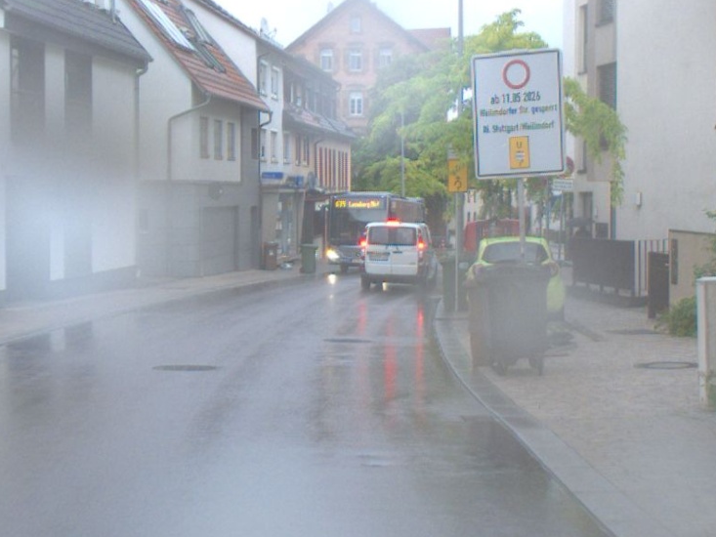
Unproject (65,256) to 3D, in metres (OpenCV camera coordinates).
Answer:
(-6.69, -0.27, 35.73)

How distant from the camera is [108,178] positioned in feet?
130

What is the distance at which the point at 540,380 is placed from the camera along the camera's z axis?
1720 centimetres

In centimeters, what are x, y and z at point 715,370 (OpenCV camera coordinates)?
(310, 84, 1401)

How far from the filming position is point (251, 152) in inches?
2430

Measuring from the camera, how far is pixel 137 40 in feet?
140

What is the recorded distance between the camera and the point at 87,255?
1494 inches

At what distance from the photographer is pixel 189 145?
50.1m

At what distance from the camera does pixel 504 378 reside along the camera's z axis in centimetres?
1751

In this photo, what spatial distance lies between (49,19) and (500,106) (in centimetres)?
1498

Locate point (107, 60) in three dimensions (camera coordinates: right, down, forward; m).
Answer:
(-6.28, -5.00, 39.17)

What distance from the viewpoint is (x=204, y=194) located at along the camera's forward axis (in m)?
50.5

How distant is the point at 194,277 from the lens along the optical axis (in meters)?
49.0

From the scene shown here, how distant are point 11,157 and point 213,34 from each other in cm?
3082

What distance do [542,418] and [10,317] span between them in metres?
17.0
